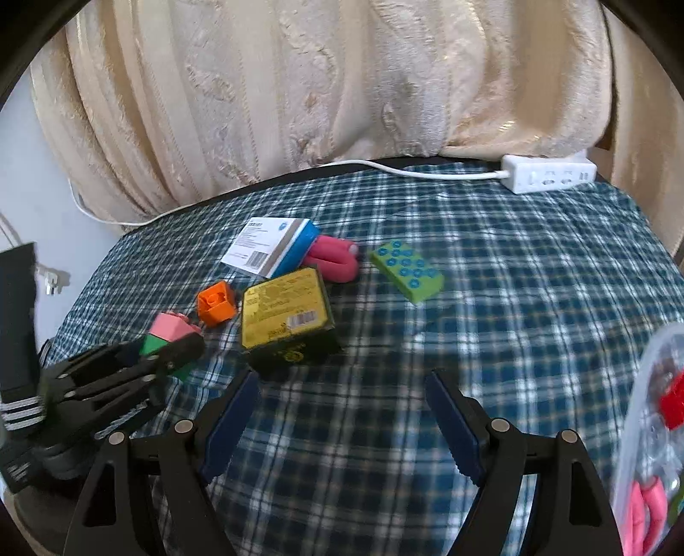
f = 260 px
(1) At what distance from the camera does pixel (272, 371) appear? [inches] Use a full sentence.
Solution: Seen from the camera, pixel (272, 371) lies at a depth of 7.1 inches.
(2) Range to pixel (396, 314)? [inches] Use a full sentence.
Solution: The camera sees pixel (396, 314) at a depth of 7.5 inches.
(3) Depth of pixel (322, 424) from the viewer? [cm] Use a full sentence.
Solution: The camera is separated from pixel (322, 424) by 14.9 centimetres.
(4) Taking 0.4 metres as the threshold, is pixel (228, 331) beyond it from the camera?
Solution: Nope.
